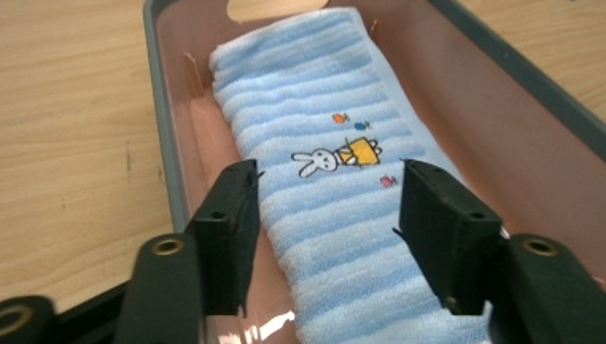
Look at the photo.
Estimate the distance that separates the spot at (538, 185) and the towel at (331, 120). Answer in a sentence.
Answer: Between the spot at (538, 185) and the towel at (331, 120), the distance is 12.9 centimetres.
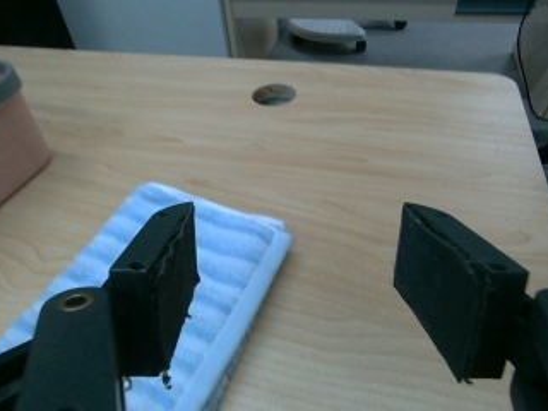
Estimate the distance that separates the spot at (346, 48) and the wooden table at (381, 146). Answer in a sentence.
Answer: Between the spot at (346, 48) and the wooden table at (381, 146), the distance is 164.6 centimetres.
